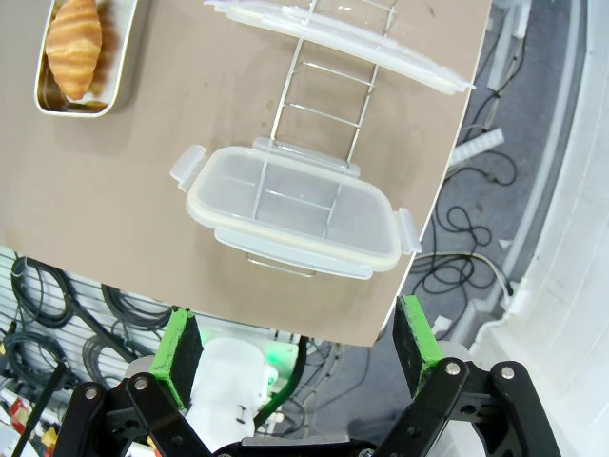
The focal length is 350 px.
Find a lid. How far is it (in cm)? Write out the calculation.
Pixel: (282, 208)
Opposite edges: (194, 180), (419, 248)
Apparent span = √((419 - 194)² + (248 - 180)²) = 235 px
Actual span ≈ 20.8 cm
Distance from the camera = focal length · actual span / apparent span = 350 · 20.8 / 235 = 31.0 cm
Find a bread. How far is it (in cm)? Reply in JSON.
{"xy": [72, 48], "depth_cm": 28.4}
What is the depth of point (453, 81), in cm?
22.6
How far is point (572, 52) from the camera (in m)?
1.072
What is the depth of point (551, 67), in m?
1.114
